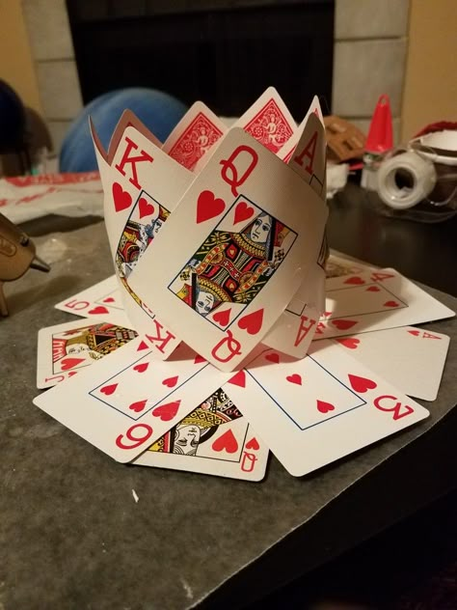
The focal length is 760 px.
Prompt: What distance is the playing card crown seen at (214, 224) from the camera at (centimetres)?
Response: 32.0 cm.

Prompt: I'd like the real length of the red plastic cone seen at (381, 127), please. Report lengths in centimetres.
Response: 5.2 cm.

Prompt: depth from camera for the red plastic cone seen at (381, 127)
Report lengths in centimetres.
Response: 65.5 cm.

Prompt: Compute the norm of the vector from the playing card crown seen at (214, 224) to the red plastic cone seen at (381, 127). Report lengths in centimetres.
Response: 38.1 cm.

